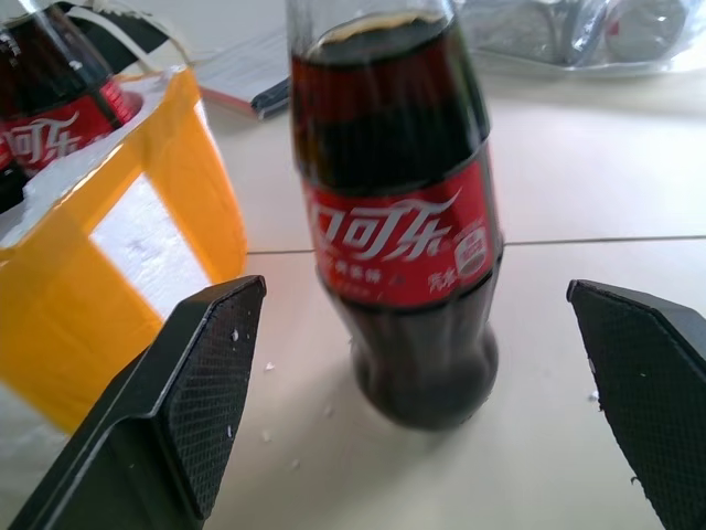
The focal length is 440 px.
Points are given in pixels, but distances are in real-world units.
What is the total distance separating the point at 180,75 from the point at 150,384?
18.0cm

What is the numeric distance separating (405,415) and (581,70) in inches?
12.25

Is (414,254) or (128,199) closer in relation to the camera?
(414,254)

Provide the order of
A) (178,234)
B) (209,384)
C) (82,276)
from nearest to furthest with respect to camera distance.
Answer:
(209,384)
(82,276)
(178,234)

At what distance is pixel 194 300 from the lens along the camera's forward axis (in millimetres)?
78

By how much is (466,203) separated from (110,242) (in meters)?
0.12

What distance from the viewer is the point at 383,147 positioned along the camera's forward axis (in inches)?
3.74

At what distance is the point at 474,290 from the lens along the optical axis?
0.12 meters

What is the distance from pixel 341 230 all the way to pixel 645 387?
0.07 meters

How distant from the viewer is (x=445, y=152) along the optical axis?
99 mm

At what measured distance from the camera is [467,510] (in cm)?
14.7

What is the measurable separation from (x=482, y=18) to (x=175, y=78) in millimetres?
267

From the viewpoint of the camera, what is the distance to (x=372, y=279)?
11.3 cm

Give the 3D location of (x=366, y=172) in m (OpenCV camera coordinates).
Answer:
(0.004, -0.020, 0.097)

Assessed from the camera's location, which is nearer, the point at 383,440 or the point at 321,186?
the point at 321,186

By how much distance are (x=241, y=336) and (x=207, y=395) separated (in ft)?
0.06

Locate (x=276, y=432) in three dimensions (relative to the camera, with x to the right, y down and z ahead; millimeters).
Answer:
(-30, 69, 179)

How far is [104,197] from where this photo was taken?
0.501ft

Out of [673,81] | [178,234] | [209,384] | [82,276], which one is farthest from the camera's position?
[673,81]

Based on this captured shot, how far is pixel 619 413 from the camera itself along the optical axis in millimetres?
82

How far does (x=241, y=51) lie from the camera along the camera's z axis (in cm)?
47.3

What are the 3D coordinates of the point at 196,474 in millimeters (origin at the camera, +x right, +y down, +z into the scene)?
(-23, 31, 64)

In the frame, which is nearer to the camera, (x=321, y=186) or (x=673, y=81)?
(x=321, y=186)
